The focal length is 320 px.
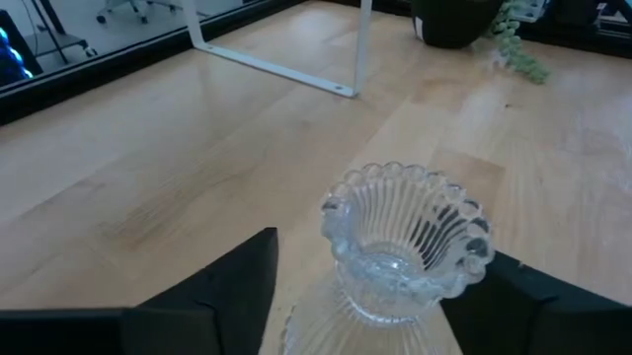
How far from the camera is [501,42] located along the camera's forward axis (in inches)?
13.95

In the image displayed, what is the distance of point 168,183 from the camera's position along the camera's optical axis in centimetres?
20.6

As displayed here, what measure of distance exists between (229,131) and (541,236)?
0.720 ft

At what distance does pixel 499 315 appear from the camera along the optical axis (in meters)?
0.068

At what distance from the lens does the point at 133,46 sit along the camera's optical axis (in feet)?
1.084

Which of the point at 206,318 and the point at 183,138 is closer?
the point at 206,318

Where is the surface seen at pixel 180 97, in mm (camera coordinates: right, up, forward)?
(-125, 76, 287)

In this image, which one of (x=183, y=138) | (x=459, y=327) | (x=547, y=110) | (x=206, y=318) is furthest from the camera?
(x=547, y=110)

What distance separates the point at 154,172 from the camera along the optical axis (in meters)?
0.213

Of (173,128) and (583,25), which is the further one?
(583,25)

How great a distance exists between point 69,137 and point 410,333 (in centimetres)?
27.0

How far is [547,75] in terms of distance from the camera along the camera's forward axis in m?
0.321

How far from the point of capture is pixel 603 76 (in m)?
0.335

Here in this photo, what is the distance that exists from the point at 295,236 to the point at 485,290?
0.383 feet

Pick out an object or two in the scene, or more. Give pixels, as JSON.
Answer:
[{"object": "clear ribbed glass holder", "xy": [405, 248]}]

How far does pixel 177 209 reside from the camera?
0.190m

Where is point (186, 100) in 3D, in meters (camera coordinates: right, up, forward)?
(-0.118, 0.072, 0.283)

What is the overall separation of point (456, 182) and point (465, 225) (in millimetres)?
150
